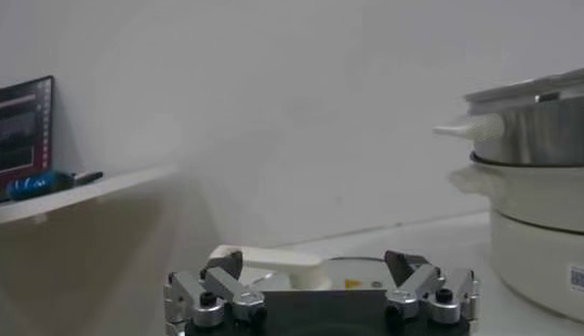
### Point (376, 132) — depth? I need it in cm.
Roughly 66.4 centimeters from the viewpoint.

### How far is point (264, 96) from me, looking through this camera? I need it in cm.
The camera is 67.9 centimeters from point (264, 96).

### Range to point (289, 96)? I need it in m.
I'd estimate 0.673 meters.

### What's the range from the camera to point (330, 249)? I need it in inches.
It's roughly 25.5 inches from the lens.

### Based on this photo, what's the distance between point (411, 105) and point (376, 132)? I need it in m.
My estimate is 0.078 meters.

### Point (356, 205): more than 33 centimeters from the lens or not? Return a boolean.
True

